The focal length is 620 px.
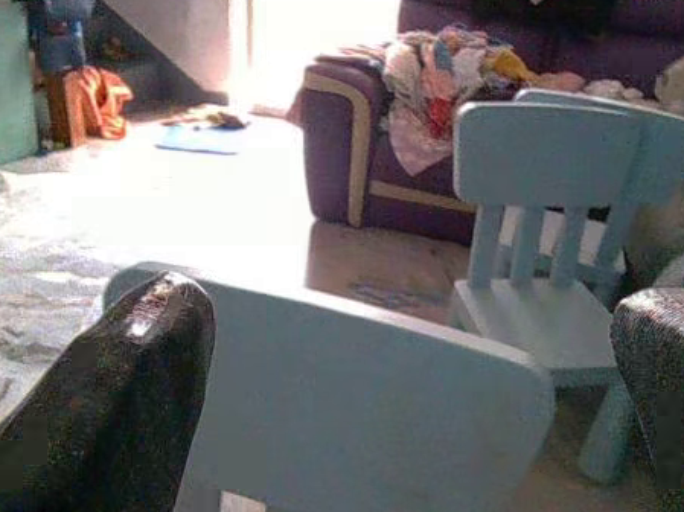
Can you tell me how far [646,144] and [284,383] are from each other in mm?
968

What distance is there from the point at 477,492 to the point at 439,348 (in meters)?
0.118

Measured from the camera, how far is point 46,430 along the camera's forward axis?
6.3 cm

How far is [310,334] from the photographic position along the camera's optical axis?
467 mm

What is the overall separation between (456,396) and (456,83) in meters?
1.525

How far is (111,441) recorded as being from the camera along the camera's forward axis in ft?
0.219

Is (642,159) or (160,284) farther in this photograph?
(642,159)

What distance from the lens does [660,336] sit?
0.089m

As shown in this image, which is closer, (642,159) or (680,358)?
(680,358)

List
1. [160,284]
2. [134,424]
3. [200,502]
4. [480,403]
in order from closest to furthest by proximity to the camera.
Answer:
1. [134,424]
2. [160,284]
3. [480,403]
4. [200,502]

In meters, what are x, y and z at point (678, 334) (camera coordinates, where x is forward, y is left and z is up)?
(0.084, -0.047, -0.011)

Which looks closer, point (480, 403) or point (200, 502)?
point (480, 403)

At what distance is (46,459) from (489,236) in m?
1.152

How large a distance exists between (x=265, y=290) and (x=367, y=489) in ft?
0.583

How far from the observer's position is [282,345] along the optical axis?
1.557 feet

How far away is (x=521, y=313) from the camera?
1.143 m

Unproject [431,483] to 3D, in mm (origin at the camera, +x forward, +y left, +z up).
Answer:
(469, -69, -174)

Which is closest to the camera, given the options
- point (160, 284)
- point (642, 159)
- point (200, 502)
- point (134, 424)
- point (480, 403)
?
point (134, 424)

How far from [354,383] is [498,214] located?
759 mm

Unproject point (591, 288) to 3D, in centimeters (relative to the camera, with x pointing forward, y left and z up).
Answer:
(133.6, -54.9, -7.1)

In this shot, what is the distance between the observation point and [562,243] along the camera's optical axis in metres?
1.223

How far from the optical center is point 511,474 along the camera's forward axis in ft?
1.471

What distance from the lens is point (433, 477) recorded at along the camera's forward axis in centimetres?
46.7
